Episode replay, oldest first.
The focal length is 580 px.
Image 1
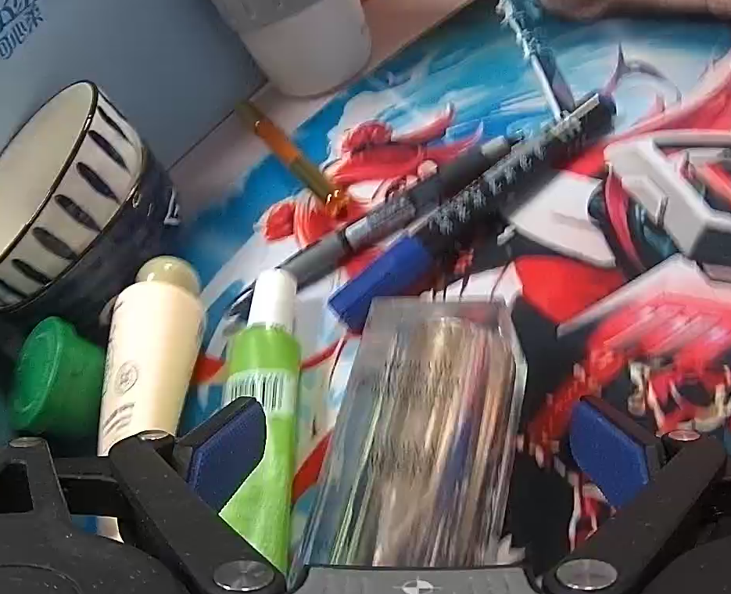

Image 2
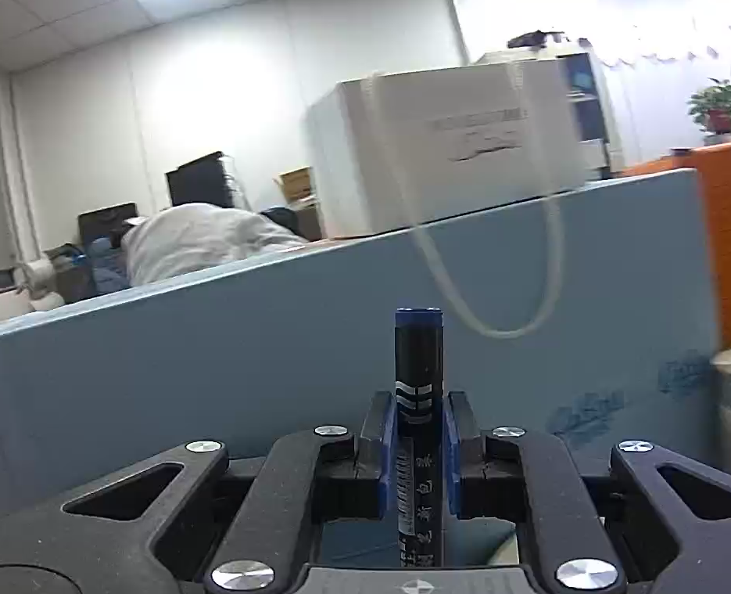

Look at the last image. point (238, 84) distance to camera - 369.8 cm
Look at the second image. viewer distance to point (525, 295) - 32.1 cm
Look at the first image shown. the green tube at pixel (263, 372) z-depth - 18.7 cm
